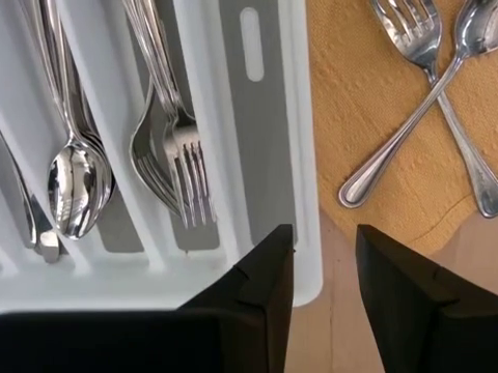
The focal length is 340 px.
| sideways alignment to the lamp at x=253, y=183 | Not in view |
| pixel of the cloth | x=378, y=98 |
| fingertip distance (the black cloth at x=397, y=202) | Black cloth not visible |
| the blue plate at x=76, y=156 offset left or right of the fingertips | Not in this picture |
